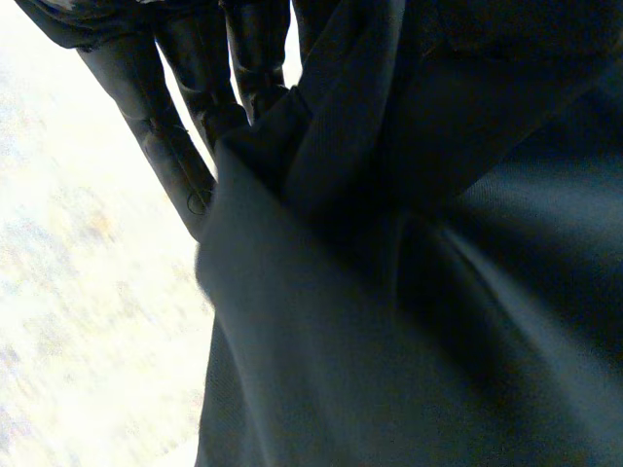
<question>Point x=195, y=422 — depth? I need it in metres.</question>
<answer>It's about 0.658 m away.</answer>
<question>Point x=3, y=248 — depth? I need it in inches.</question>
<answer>Somewhere near 22.8 in.</answer>
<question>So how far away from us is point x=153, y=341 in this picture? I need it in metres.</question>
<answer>Somewhere near 0.641 m.</answer>
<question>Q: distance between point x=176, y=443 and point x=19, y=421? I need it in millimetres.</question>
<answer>About 237 mm, straight-line.</answer>
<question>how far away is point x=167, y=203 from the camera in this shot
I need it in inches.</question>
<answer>Approximately 25.7 in.</answer>
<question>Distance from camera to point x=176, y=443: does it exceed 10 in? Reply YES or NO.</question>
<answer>YES</answer>
